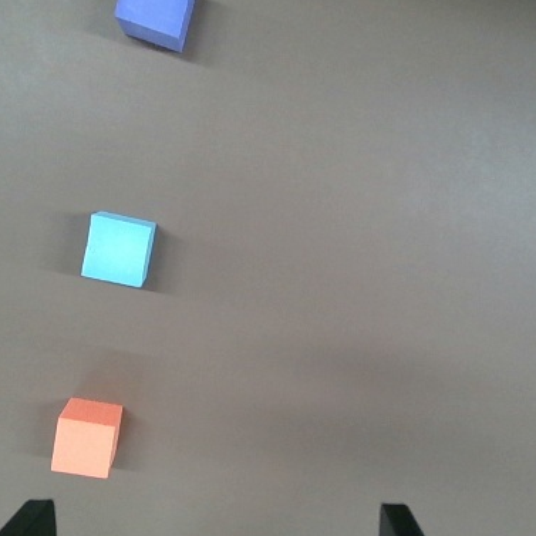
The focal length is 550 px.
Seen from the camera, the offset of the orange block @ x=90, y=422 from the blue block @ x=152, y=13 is 0.084 m left, 0.388 m down and 0.093 m forward.
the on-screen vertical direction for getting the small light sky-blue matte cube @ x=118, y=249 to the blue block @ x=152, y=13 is up
